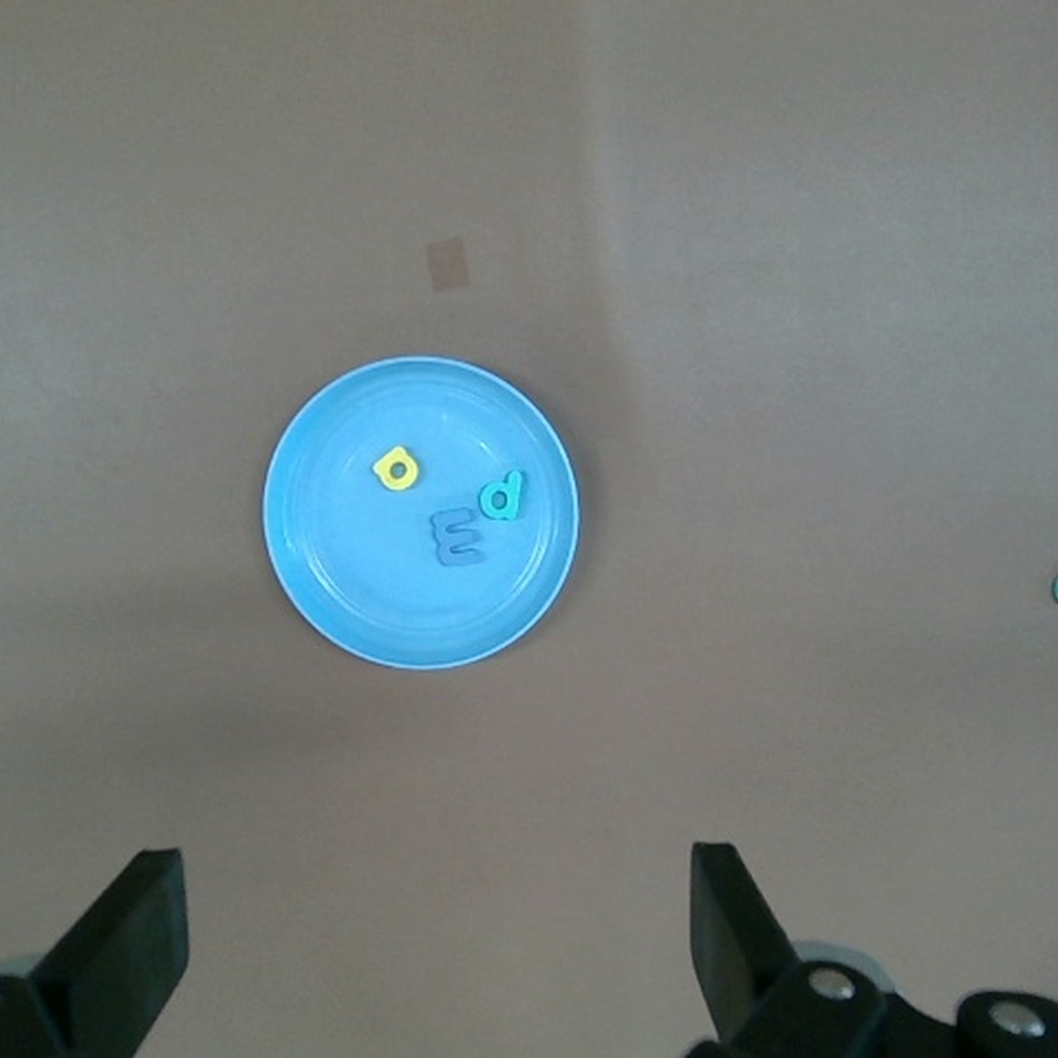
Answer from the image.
The width across the blue plate at x=417, y=490 works out to 19.6 centimetres.
From the viewpoint of this photo, the blue plate at x=417, y=490 is 55.4 centimetres away.
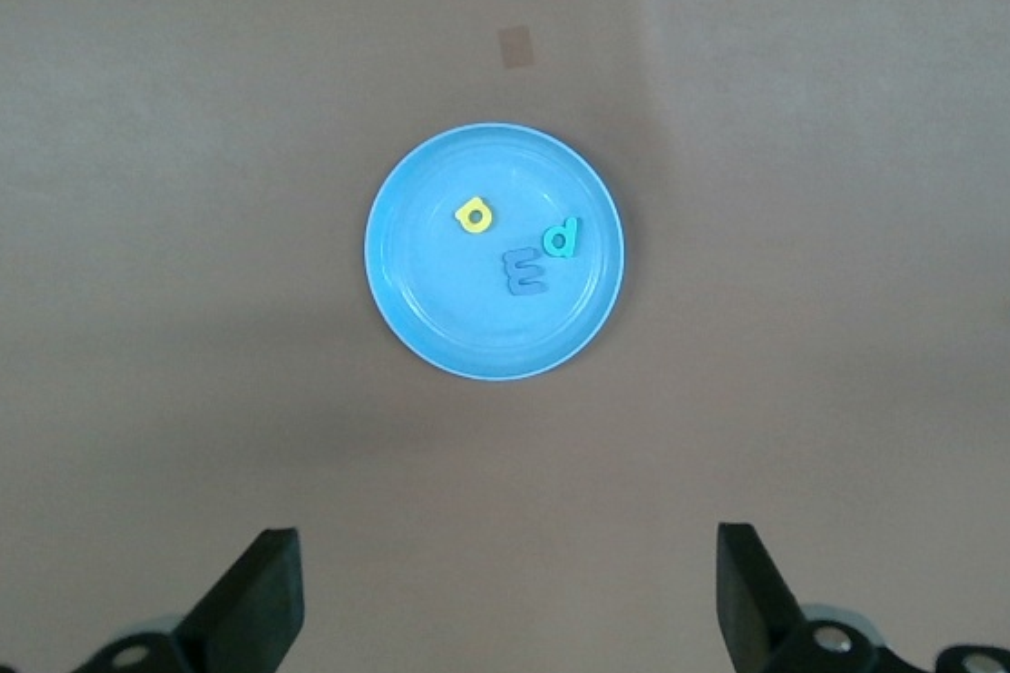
From the viewpoint of this photo, the blue plate at x=497, y=283 is 55.9 centimetres away.
